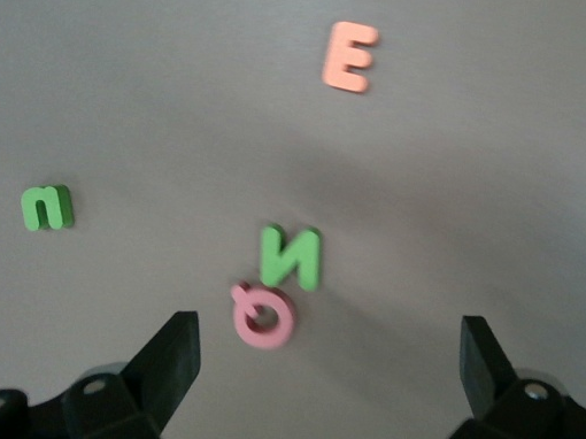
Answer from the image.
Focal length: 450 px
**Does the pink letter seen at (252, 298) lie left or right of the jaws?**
Left

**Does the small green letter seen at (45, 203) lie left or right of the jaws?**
Left

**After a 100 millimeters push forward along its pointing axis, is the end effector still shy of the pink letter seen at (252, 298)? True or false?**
False

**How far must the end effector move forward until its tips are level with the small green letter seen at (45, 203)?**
About 8.2 centimeters

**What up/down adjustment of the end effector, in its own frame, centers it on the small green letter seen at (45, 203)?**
Up by 3.5 centimeters

